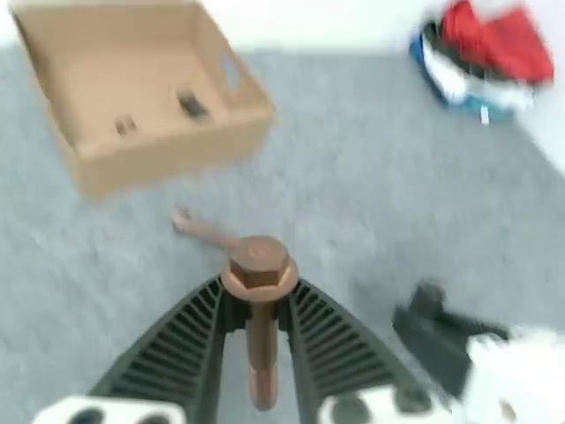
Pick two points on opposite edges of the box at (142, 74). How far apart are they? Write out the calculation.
Physical size ~ 19.8 cm
Edge pixels: (47, 101), (232, 50)
Apparent size = sqrt((232 - 47)**2 + (101 - 50)**2) = 192 px
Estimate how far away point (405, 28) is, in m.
0.649
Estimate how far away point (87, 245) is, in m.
0.338
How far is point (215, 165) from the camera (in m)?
0.414
